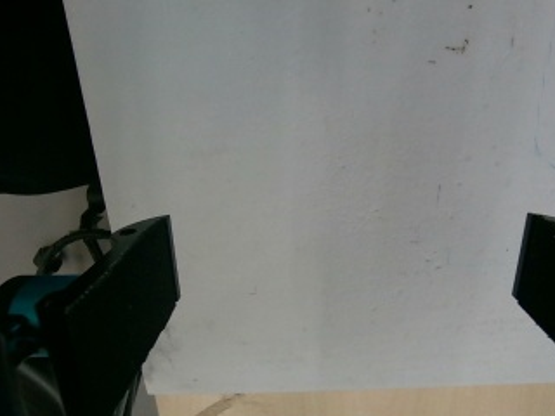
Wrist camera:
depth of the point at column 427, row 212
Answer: about 10.6 inches
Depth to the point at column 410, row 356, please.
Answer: about 12.4 inches
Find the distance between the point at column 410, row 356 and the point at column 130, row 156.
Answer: about 10.7 inches
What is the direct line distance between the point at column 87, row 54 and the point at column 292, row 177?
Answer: about 5.9 inches
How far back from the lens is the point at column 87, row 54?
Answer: about 9.6 inches
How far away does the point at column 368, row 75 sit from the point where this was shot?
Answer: about 9.4 inches
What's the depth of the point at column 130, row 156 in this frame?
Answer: about 10.4 inches
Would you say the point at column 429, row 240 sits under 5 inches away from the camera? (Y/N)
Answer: N
